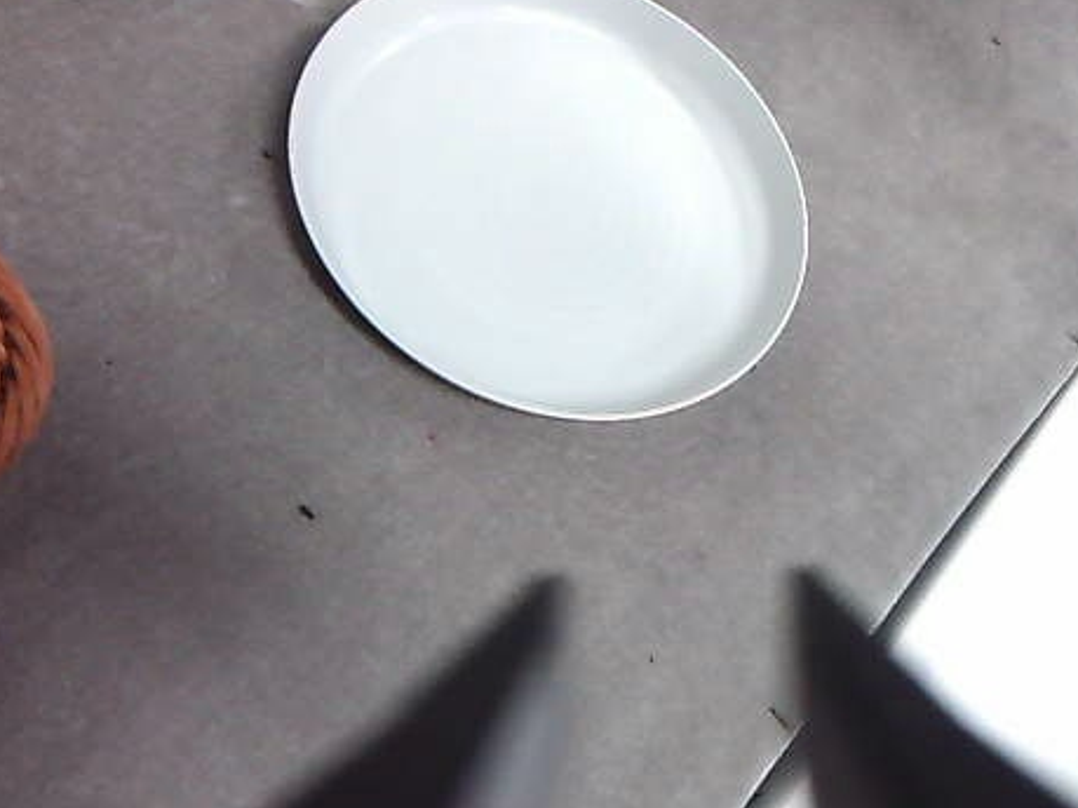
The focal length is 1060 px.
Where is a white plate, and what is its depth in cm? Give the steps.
Pixel: (546, 184)
Opposite edges: (305, 68), (790, 311)
Size in the image = sqrt((790 - 305)**2 + (311 - 68)**2) = 542 px
Actual size ~ 18.6 cm
Distance from the camera = focal length * actual size / size in the image = 1060 * 18.6 / 542 = 36.4 cm
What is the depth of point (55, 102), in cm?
33.5
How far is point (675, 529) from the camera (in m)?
0.352
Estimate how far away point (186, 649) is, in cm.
28.5
